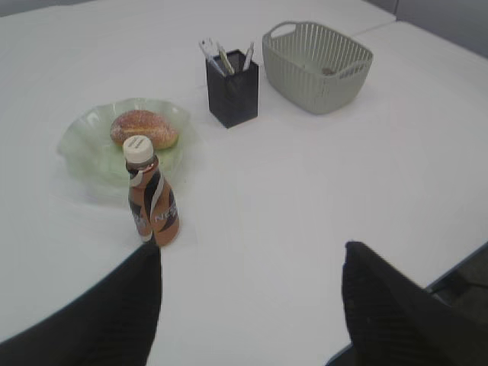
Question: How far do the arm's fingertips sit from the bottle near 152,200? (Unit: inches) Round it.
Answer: 14 in.

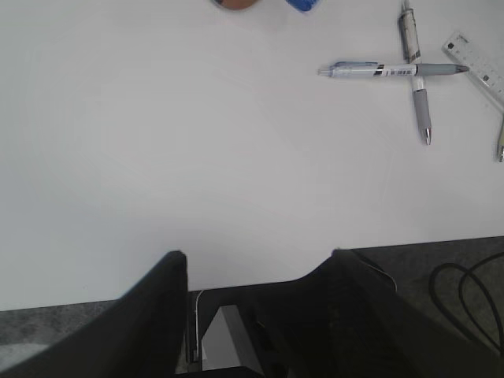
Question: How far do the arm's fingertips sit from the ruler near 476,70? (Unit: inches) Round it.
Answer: 16 in.

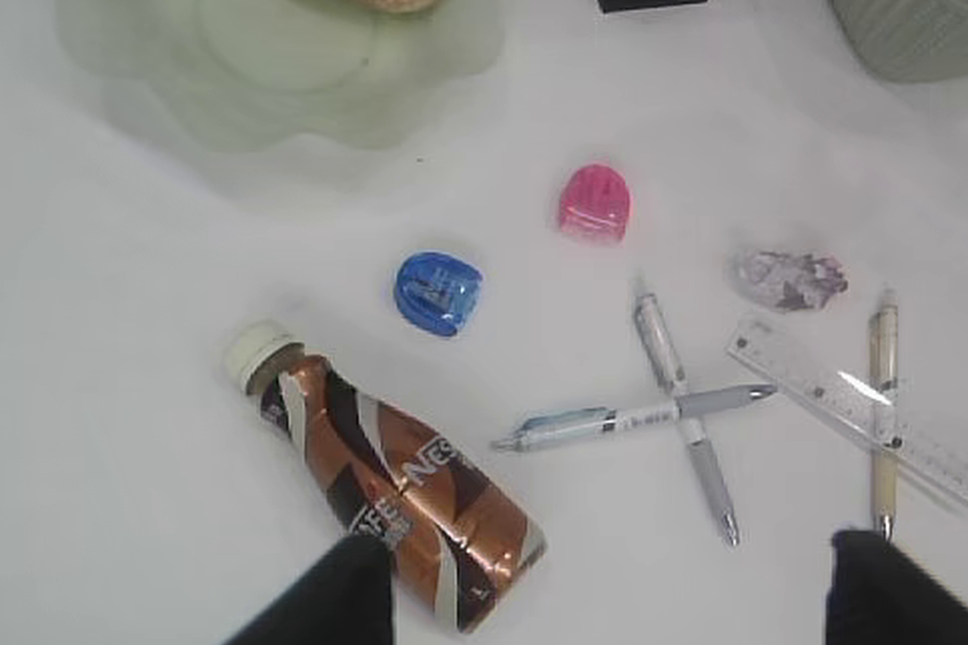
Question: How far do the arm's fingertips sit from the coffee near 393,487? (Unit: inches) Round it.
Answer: 12 in.

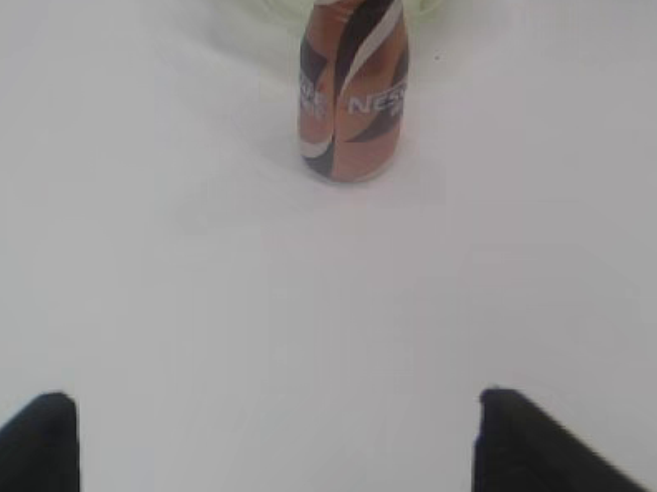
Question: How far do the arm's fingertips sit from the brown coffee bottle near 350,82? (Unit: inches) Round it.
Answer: 12 in.

